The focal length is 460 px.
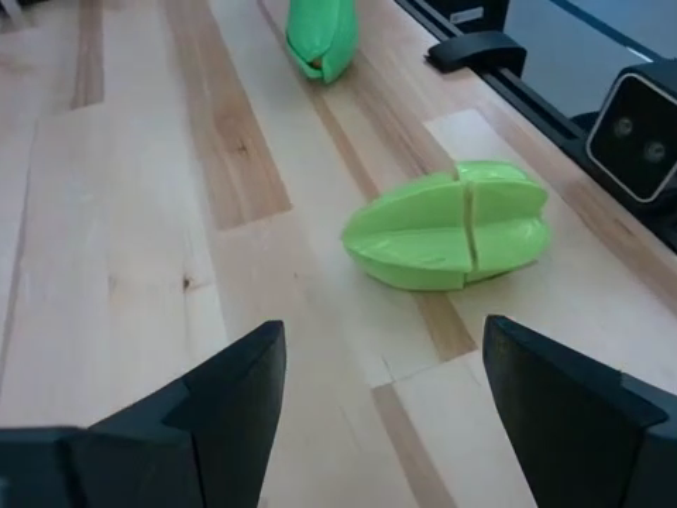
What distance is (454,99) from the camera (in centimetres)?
28.3

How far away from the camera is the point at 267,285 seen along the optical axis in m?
0.201

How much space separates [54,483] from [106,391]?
0.155 m

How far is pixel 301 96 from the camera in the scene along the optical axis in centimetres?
29.8

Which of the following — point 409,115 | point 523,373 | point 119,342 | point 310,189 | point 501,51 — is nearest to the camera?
point 523,373

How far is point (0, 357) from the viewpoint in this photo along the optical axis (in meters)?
0.186

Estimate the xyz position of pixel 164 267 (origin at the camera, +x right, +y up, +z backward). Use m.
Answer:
(-0.081, -0.006, -0.211)

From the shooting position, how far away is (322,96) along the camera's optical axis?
29.6 cm

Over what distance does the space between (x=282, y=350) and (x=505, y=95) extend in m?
0.247

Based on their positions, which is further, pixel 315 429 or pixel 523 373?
pixel 315 429

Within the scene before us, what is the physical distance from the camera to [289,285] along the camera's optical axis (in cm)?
20.0

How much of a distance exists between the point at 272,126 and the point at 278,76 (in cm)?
5.9

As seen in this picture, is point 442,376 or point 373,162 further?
point 373,162

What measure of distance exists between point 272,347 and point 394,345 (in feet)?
0.312

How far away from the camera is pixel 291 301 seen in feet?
0.639

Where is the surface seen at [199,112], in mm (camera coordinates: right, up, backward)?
(-89, 91, -293)

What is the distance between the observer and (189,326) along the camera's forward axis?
0.190m
